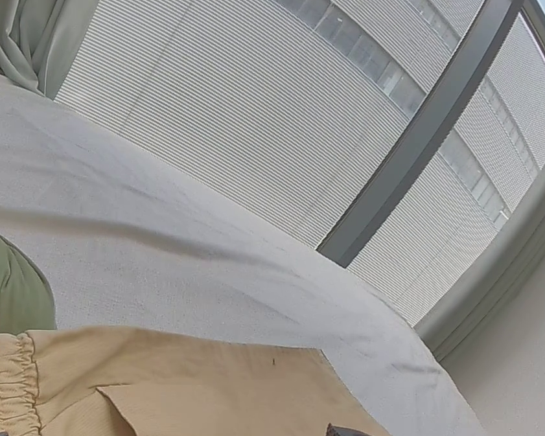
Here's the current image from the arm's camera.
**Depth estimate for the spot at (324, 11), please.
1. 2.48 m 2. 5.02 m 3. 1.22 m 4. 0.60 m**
3.

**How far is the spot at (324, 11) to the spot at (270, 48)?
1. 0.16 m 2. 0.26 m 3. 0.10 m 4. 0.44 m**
2.

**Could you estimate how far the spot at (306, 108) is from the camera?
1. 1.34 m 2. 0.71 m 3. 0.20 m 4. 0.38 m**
1.

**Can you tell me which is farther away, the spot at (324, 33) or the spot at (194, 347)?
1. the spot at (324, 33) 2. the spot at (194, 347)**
1.

